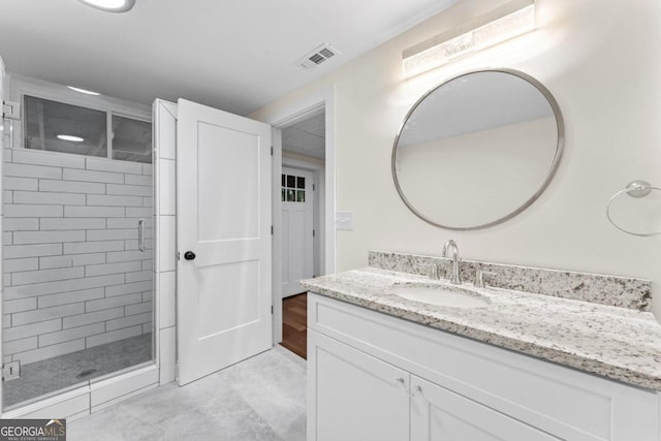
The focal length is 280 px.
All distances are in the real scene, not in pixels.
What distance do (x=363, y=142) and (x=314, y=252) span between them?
291 centimetres

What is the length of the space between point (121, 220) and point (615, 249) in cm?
330

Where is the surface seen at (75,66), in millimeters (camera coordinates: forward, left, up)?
(1887, 1746, 1055)

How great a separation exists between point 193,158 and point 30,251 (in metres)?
1.44

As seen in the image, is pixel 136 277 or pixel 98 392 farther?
pixel 136 277

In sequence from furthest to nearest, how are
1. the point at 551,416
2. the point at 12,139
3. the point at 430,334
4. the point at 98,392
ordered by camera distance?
the point at 12,139 > the point at 98,392 > the point at 430,334 > the point at 551,416

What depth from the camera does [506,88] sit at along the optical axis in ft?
3.98

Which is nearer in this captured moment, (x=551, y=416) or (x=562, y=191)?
(x=551, y=416)

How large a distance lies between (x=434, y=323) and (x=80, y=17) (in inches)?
87.3

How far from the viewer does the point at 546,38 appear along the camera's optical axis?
1.11 metres

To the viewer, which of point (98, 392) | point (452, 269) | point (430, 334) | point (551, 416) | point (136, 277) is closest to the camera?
point (551, 416)

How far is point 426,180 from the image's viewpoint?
148cm

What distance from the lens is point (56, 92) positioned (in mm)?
2180

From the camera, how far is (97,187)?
7.77 ft

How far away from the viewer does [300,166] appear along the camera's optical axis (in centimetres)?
400

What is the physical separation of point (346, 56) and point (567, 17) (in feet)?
3.68

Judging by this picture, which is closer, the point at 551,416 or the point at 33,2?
the point at 551,416

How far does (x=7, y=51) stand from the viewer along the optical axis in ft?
5.64

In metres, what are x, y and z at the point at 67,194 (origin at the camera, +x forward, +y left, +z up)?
(2.22, 2.13, 0.21)

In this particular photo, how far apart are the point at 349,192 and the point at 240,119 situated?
47.0 inches

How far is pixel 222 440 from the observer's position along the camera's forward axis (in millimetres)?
1460

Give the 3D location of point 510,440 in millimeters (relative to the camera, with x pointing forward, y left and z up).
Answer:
(720, -471, -575)

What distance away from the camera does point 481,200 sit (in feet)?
4.23
